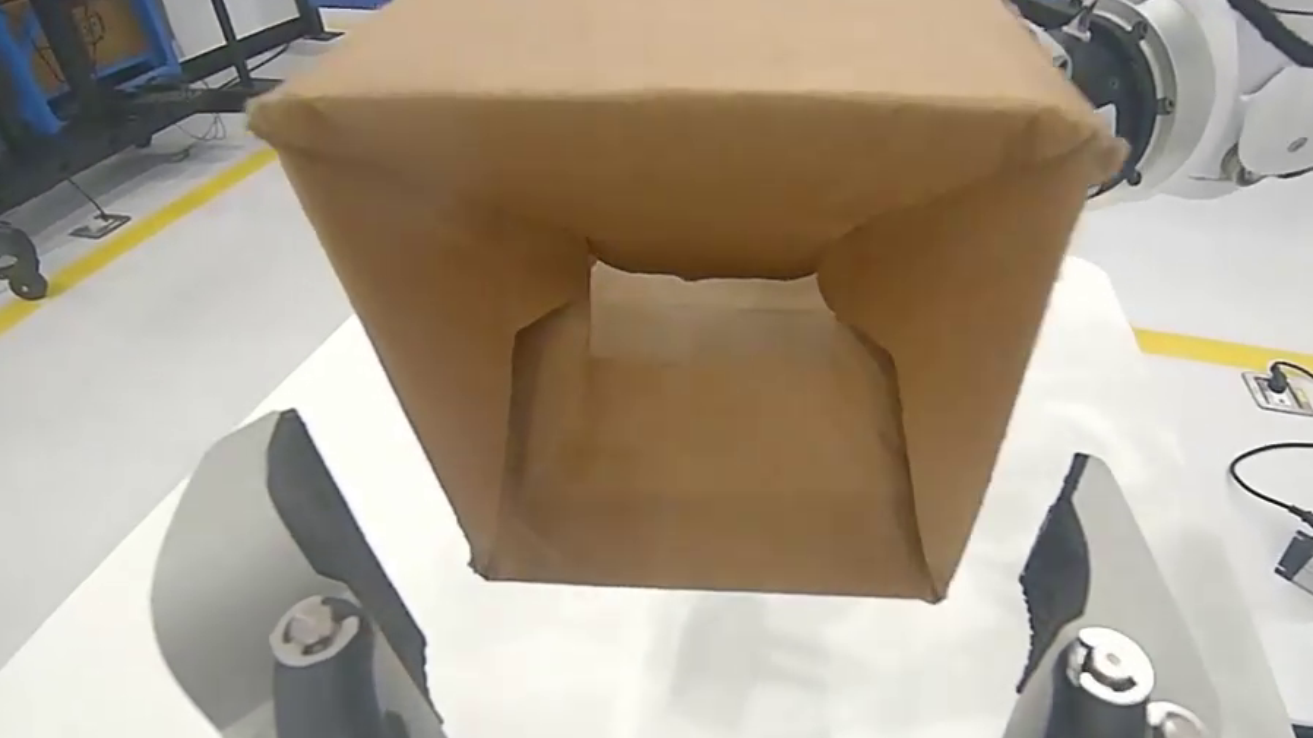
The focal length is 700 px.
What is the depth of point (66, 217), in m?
1.855
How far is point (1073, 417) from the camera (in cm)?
48.2
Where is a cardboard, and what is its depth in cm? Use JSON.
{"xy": [809, 142], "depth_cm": 5.9}
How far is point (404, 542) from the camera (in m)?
0.371
